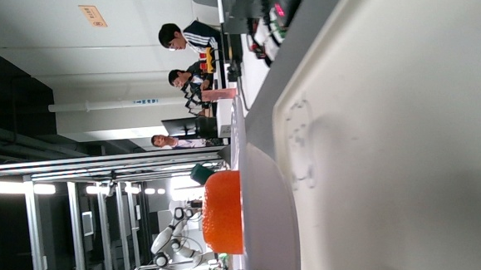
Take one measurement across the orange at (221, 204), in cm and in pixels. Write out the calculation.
Physical span ≈ 5.4 cm
Edge pixels: (220, 171), (223, 252)
Span in pixels = √((223 − 220)² + (252 − 171)²) = 81 px
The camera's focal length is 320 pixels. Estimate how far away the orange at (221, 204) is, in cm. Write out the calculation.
Distance from the camera = focal length × physical span / span in pixels = 320 × 5.4 / 81 = 21.3 cm
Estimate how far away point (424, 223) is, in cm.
16.2
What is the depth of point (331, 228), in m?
0.288
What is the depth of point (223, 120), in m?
1.109
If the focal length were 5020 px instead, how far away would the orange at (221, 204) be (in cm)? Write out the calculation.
Distance from the camera = focal length × physical span / span in pixels = 5020 × 5.4 / 81 = 334.7 cm
